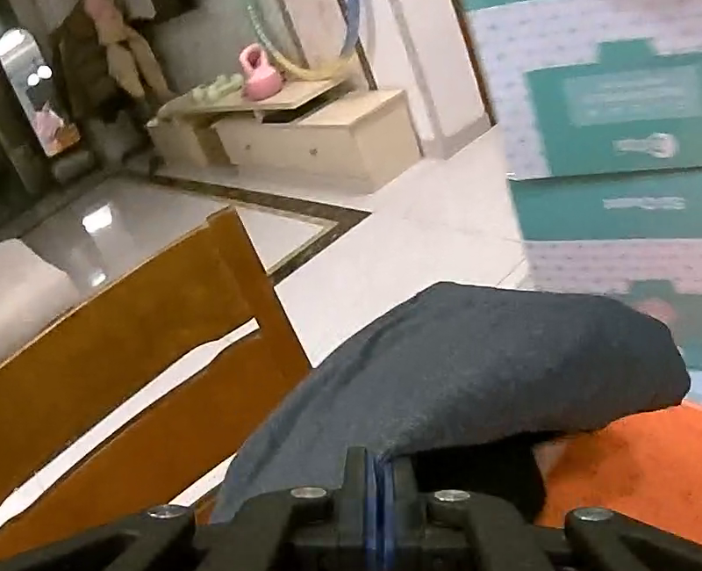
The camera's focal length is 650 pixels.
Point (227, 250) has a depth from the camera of two feet.
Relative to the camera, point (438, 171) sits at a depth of nine feet.
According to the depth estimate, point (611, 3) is one foot from the camera.
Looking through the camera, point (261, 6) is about ten feet away.
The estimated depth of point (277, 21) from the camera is ten feet.
